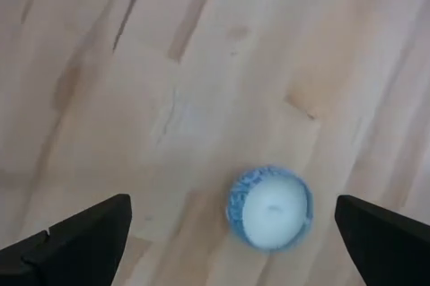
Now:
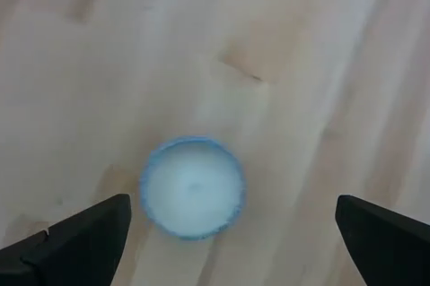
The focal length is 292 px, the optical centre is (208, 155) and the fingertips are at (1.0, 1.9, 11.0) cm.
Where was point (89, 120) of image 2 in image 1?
[178, 151]
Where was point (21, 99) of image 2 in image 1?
[122, 129]
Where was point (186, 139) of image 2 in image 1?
[263, 168]
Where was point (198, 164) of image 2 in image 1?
[279, 188]
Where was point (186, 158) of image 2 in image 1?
[271, 183]
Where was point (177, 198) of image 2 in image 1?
[261, 217]
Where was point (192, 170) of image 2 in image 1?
[274, 195]
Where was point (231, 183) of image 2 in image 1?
[300, 204]
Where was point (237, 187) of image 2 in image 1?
[304, 207]
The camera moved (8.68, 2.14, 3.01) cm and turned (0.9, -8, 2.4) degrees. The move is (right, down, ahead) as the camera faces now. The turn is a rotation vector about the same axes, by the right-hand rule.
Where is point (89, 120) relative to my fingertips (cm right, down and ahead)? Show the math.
Same point in image 1: (178, 151)
Lens distortion: small
Without the rotation = (178, 151) rotated by (-0.9, 8, -2.4) degrees = (219, 156)
Parallax in x = 219 − 89 = 130 px
Pixels from centre = 219 − 208 = 11 px
Depth = (focal length × move right − pixels from centre × move ahead) ÷ parallax = (292 × 8.68 − 11 × 3.01) ÷ 130 = (2534.56 − 33.11) ÷ 130 = 2501.45 ÷ 130 = 19.2 cm
Right of the camera = (x − centre x) × depth ÷ focal length = (89 − 208) × 19.2 ÷ 292 = -7.8 cm
Down from the camera = (y − centre y) × depth ÷ focal length = (120 − 155) × 19.2 ÷ 292 = -2.3 cm
From the fingertips = (right, down, depth) − fingertips = (-7.8, -2.3, 19.2) − (1.0, 1.9, 11.0) = (-8.8, -4.2, 8.2) cm
Would the fingertips close on that exact spot? no
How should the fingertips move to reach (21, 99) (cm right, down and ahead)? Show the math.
Same point in image 1: (122, 129)
Lens distortion: small
Without the rotation = (122, 129) rotated by (-0.9, 8, -2.4) degrees = (164, 137)
Parallax in x = 164 − 21 = 143 px
Pixels from centre = 164 − 208 = -44 px
Depth = (focal length × move right − pixels from centre × move ahead) ÷ parallax = (292 × 8.68 − (-44) × 3.01) ÷ 143 = (2534.56 − (-132.44)) ÷ 143 = 2667 ÷ 143 = 18.7 cm
Right of the camera ≈ -12.2 cm
Down from the camera ≈ -3.7 cm
From the fingertips = (right, down, depth) − fingertips = (-12.2, -3.7, 18.7) − (1.0, 1.9, 11.0) = (-13.2, -5.6, 7.7) cm
Would the fingertips close on that exact spot? no
